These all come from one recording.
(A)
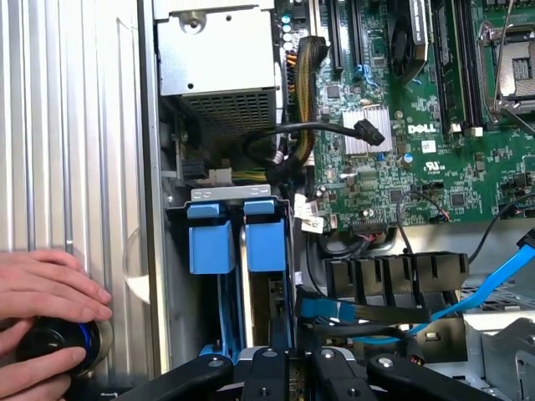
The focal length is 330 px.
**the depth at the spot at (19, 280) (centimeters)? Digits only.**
28.8

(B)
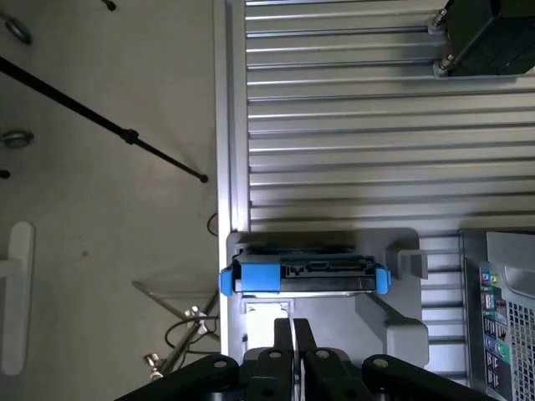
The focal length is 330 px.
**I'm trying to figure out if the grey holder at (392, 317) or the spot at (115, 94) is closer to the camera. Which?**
grey holder at (392, 317)

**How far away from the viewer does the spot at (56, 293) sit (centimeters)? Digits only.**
123.7

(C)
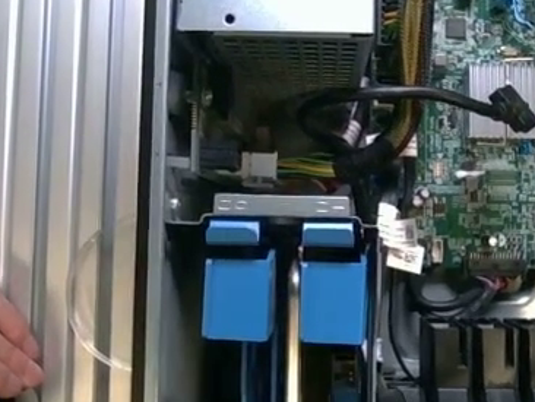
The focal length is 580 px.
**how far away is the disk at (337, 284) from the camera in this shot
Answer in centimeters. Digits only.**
18.9

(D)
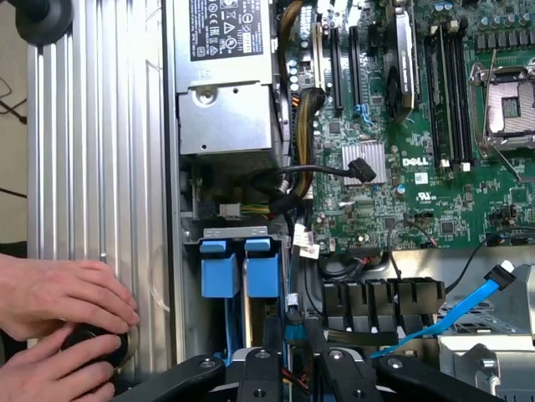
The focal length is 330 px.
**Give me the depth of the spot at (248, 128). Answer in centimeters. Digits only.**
22.3

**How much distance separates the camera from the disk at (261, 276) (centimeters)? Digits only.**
22.6

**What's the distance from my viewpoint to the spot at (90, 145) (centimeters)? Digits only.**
42.1

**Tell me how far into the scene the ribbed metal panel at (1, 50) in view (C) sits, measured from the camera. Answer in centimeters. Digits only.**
37.7

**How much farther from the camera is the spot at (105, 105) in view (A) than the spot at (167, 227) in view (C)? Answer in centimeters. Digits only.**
17.5

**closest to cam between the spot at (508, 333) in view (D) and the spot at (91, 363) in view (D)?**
spot at (508, 333) in view (D)

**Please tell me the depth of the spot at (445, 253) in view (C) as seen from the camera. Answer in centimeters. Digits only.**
32.2

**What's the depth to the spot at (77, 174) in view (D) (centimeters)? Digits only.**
42.0

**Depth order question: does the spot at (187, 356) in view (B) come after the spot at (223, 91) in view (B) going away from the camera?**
Yes

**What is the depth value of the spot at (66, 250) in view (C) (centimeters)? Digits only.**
36.9

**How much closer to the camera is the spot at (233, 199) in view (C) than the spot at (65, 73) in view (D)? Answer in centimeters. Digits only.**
23.5

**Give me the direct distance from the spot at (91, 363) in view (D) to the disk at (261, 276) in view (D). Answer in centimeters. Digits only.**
24.9

